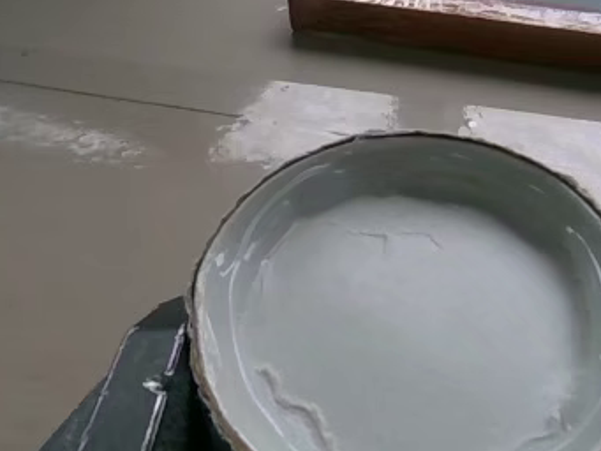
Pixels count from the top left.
**How far into the scene is the point at (504, 397), counting from the camera? Report lengths in mm.**
roughly 70 millimeters

**How far into the scene is the point at (563, 279), counting from the camera? Report lengths in mm.**
roughly 77 millimeters

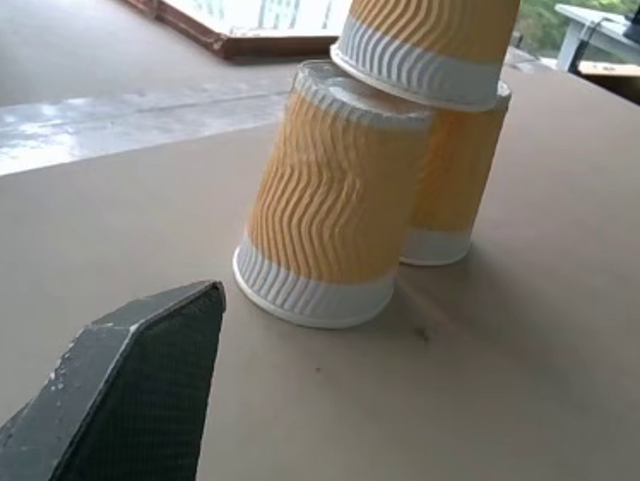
**How far into the scene is the point at (293, 213), counting from the camera? Report lengths in mm.**
roughly 245 millimeters

**How far into the scene is the point at (586, 230), counting from the camera? Report lengths in mm.**
roughly 399 millimeters

